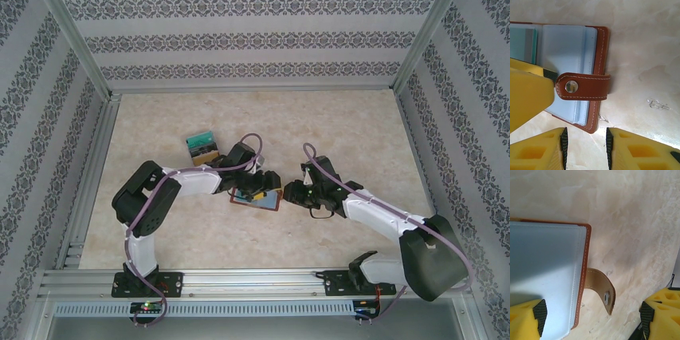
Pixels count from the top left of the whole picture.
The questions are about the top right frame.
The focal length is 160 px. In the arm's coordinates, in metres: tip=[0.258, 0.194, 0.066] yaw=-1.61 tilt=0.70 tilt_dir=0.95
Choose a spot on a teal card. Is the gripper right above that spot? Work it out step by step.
Teal card: at (519, 44)
Going straight down, the gripper lands at: (623, 110)
Offset right in the image ≈ -0.130 m
Offset up in the image ≈ 0.065 m
Image right, in the arm's axes = (cos(yaw), sin(yaw)) = (cos(-1.61), sin(-1.61)) = (-0.039, -0.999)
Image up, in the arm's axes = (-sin(yaw), cos(yaw)) = (0.999, -0.039)
Move = offset right * image right + offset up * image up = -0.130 * (-0.039, -0.999) + 0.065 * (0.999, -0.039) = (0.070, 0.127) m
New position = tip + move = (0.258, 0.194) + (0.070, 0.127) = (0.328, 0.321) m
Length of the move = sqrt(0.070^2 + 0.127^2) = 0.145 m
Lined up (within 0.02 m)? 0.145 >= 0.02, so no
